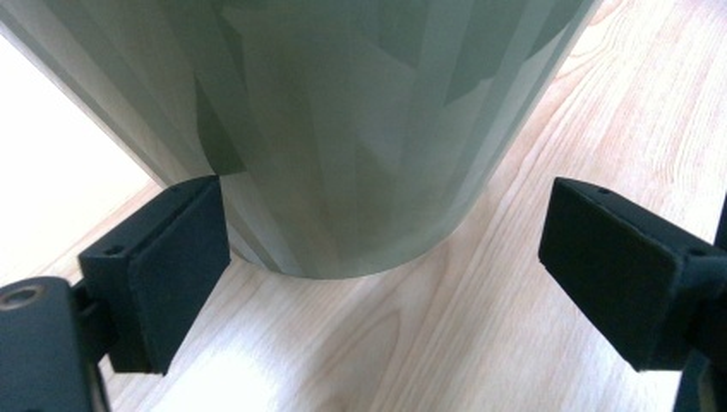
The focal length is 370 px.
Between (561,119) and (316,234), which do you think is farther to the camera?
(561,119)

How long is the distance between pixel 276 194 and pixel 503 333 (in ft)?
0.353

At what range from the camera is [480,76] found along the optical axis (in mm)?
82

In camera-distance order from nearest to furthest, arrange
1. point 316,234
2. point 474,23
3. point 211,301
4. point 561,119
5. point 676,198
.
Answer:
point 474,23
point 316,234
point 211,301
point 676,198
point 561,119

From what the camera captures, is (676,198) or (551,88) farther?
(551,88)

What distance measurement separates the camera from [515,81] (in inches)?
3.55

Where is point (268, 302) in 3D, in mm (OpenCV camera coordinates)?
(-40, 42, 157)

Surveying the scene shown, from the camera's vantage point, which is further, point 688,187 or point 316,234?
point 688,187

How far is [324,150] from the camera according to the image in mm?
91

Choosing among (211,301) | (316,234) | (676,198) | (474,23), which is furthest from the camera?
(676,198)

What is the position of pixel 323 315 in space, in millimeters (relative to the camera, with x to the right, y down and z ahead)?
(-16, 46, 154)

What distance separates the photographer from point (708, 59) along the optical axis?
238 mm

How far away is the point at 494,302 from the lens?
0.156 meters

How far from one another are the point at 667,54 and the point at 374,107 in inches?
10.56

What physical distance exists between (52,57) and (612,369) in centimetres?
20.0

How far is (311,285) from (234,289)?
0.110 feet

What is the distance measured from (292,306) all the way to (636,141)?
0.202 meters

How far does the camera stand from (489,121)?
0.327 feet

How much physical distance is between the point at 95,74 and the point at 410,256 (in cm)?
12.5

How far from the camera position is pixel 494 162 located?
0.436ft

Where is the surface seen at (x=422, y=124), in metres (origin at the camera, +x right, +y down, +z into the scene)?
(0.015, -0.019, 0.089)

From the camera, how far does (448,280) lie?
0.161 m

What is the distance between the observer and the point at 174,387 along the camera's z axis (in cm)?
14.0
